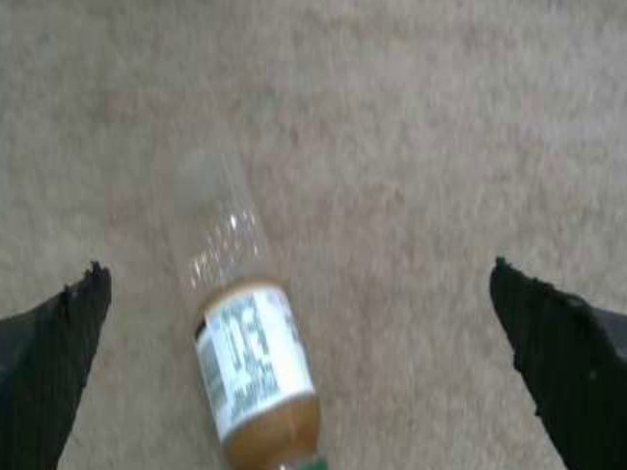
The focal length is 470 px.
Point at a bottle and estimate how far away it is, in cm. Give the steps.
Location: (261, 394)
Edges: (198, 358), (297, 330)
Apparent size = √((297 - 198)² + (358 - 330)²) = 103 px
Physical size ≈ 5.2 cm
Distance = focal length × physical size / apparent size = 470 × 5.2 / 103 = 23.7 cm
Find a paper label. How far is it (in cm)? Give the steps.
Location: (248, 345)
Edges: (202, 375), (300, 342)
Apparent size = √((300 - 202)² + (375 - 342)²) = 103 px
Physical size ≈ 5.1 cm
Distance = focal length × physical size / apparent size = 470 × 5.1 / 103 = 23.3 cm
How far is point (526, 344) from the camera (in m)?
0.11
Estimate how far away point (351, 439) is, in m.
0.27
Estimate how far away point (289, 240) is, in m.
0.32
